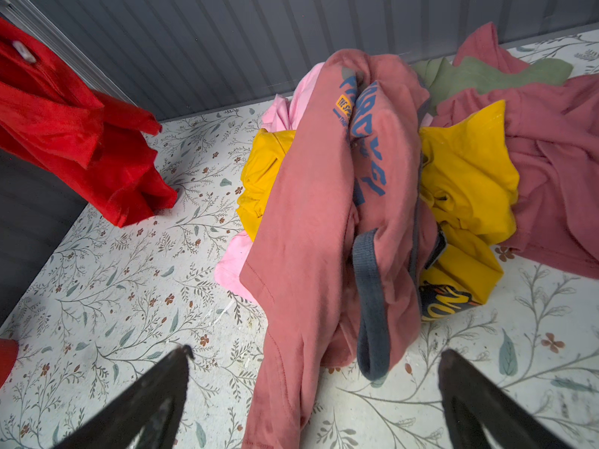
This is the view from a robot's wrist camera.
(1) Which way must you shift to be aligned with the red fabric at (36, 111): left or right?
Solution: left
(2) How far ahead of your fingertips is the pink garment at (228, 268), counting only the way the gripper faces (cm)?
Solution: 23.9
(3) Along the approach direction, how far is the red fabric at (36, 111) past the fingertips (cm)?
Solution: 27.2
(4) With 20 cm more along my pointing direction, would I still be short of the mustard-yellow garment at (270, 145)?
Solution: yes
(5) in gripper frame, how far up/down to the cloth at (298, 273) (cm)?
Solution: down by 6.0
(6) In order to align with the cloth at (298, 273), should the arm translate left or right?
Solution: left
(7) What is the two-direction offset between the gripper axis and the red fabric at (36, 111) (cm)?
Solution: left by 33.5 / up by 5.9
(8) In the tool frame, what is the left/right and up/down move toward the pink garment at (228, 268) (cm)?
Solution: left by 12.2 / down by 14.0
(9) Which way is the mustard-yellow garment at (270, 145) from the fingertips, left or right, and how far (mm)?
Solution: left by 56
